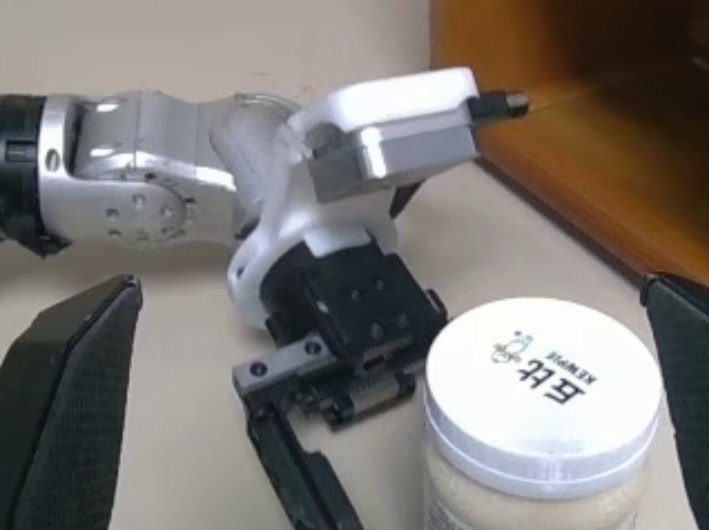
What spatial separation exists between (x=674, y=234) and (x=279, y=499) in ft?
0.617

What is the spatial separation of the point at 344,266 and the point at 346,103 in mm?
61

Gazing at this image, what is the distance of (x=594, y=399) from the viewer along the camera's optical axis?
201 millimetres

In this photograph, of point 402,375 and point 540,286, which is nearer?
point 402,375

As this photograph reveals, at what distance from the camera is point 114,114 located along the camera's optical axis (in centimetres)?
32.2

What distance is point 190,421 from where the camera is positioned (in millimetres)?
329

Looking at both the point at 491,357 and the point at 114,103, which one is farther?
the point at 114,103

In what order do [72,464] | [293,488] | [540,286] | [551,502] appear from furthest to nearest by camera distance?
[540,286], [293,488], [551,502], [72,464]

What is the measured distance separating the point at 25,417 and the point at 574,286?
12.55 inches

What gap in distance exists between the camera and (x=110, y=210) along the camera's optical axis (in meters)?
0.323

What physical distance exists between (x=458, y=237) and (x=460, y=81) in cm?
16.6

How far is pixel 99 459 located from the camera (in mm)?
90

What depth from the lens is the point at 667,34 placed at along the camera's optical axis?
0.474m

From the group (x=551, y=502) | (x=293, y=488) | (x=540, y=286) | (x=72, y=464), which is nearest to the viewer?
(x=72, y=464)

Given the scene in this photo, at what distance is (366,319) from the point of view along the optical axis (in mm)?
274

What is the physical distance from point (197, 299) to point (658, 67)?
0.281m

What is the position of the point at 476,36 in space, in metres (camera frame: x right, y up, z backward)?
(0.058, 0.111, -0.426)

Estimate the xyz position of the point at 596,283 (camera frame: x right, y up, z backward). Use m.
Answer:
(0.101, -0.008, -0.371)

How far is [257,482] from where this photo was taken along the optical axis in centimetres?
30.6

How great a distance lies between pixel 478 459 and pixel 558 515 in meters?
0.022

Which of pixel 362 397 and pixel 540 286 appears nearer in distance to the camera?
pixel 362 397

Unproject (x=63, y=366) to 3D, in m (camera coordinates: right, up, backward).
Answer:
(-0.028, -0.010, -0.084)

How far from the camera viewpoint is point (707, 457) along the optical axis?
94 mm
